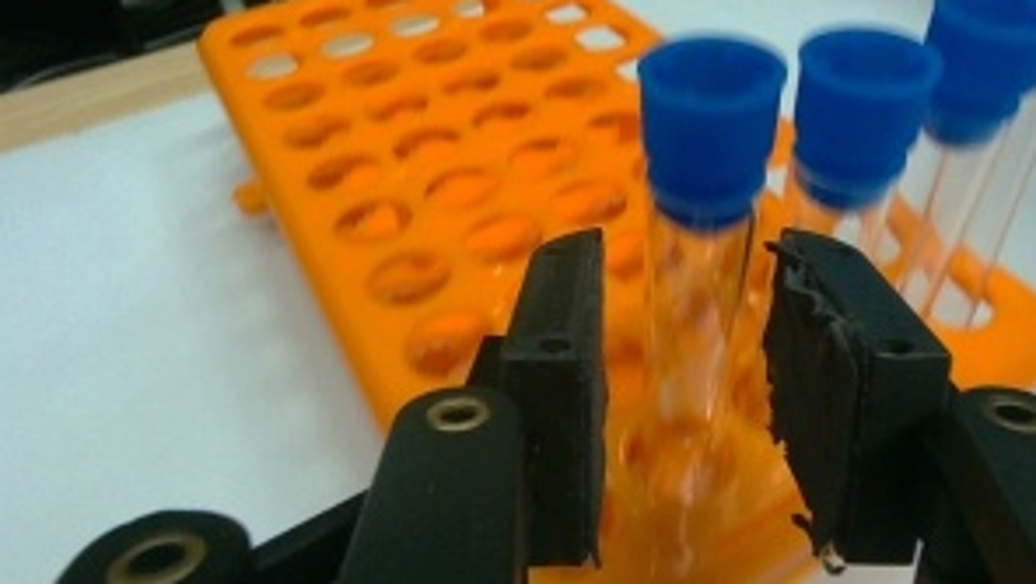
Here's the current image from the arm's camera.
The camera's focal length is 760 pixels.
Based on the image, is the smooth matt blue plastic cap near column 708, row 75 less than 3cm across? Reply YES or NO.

YES

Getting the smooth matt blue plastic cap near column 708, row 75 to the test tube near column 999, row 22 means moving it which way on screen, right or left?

Right

